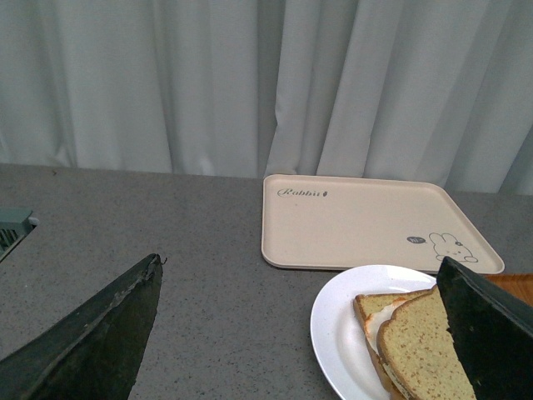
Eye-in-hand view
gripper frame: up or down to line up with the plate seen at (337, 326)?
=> down
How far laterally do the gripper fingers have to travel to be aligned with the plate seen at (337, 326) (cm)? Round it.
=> 7 centimetres to the right
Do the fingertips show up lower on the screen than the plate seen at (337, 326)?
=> no
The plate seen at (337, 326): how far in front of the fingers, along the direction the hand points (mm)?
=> 187 millimetres
